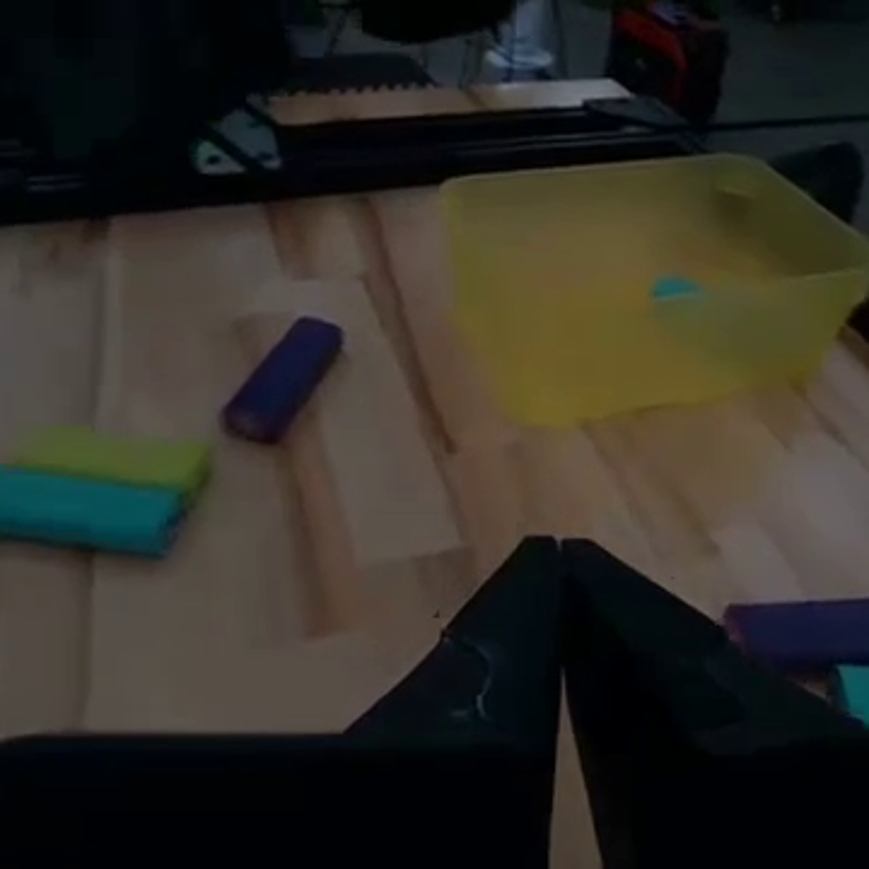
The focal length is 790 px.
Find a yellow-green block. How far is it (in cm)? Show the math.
Position in the image: (73, 450)
Opposite edges: (19, 448), (209, 472)
Size in the image = √((209 − 19)² + (472 − 448)²) = 192 px
Real size ≈ 7.4 cm
Distance = focal length × real size / size in the image = 790 × 7.4 / 192 = 30.4 cm
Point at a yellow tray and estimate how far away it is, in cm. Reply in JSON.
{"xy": [684, 249], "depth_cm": 44.9}
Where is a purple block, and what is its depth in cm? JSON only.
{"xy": [261, 411], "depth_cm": 33.3}
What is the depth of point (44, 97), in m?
0.109
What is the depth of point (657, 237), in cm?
44.4
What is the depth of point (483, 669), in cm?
6.8
